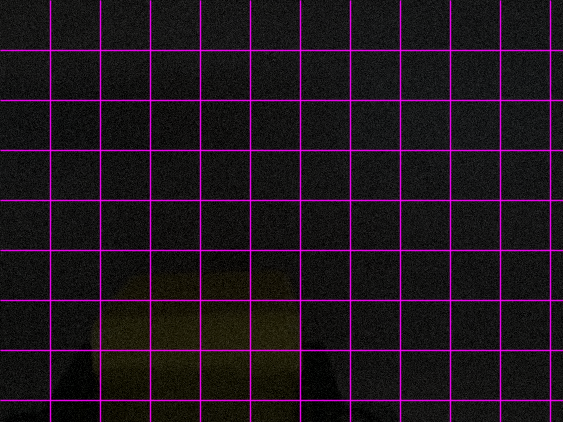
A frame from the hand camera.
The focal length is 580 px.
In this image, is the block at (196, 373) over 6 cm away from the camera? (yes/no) Yes
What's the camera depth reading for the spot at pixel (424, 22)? 19.4 cm
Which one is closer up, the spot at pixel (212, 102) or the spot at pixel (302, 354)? The spot at pixel (302, 354)
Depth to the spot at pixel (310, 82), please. 19.7 cm
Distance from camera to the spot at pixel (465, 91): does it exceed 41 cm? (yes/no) No
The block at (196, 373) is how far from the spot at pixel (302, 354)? 2.9 cm
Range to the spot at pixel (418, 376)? 21.1 cm
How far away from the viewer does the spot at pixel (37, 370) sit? 21.1 cm
